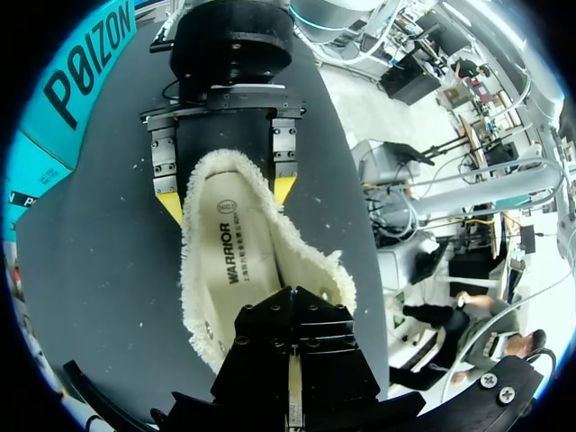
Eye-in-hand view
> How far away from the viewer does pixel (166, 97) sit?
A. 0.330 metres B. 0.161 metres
B
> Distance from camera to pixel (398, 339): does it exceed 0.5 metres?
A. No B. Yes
B
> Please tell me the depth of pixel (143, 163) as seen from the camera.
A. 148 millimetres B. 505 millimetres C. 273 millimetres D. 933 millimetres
A
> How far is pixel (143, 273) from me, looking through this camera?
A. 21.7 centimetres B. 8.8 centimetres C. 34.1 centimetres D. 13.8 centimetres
D
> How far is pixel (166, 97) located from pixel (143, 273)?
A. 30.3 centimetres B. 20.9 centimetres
B
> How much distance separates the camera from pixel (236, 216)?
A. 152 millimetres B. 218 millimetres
A
